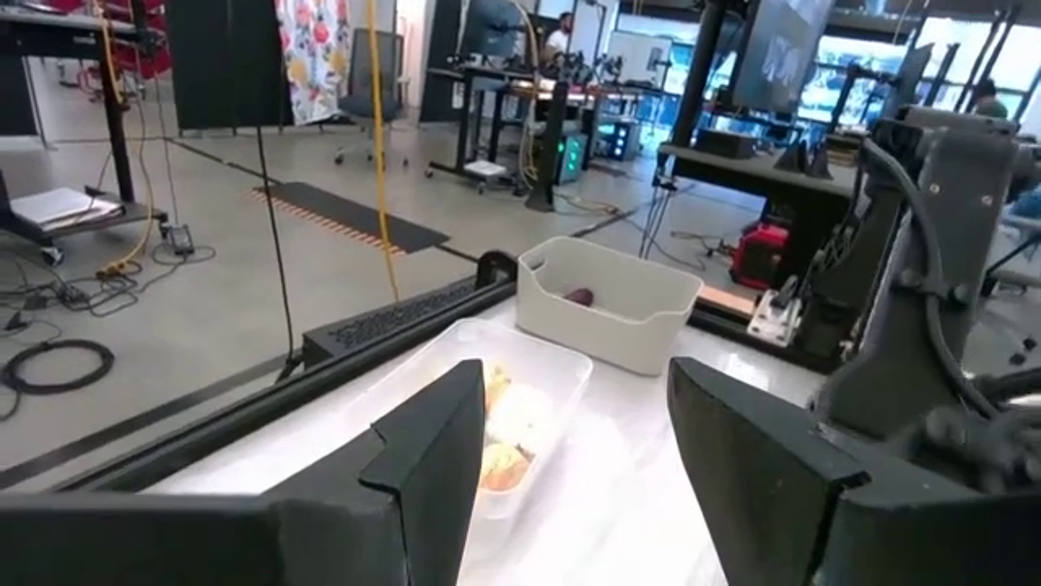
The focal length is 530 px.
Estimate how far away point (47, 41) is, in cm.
219.0
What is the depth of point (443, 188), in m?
4.256
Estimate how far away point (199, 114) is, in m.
4.418
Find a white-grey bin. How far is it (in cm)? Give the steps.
Location: (623, 331)
Edge pixels: (519, 275), (679, 328)
Apparent size = sqrt((679 - 519)^2 + (328 - 275)^2) = 169 px
True size ≈ 18.1 cm
Distance from the camera = focal length * true size / apparent size = 530 * 18.1 / 169 = 56.8 cm
